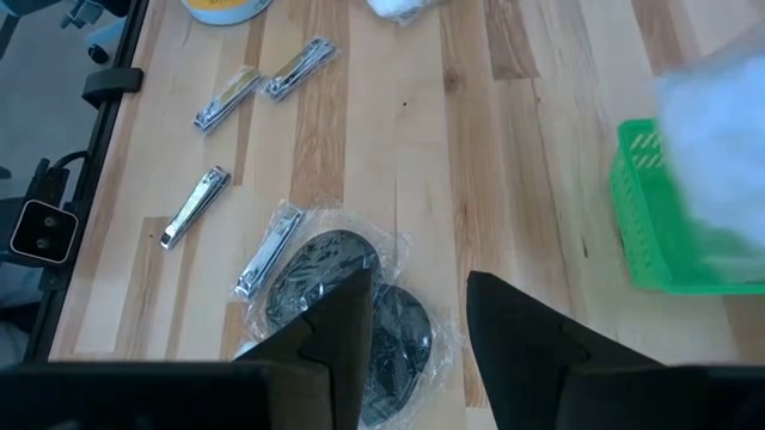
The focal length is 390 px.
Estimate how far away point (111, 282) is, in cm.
31.8
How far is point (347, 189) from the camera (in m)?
0.323
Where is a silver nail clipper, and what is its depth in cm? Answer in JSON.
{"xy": [216, 178], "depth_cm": 32.9}
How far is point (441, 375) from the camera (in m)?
0.265
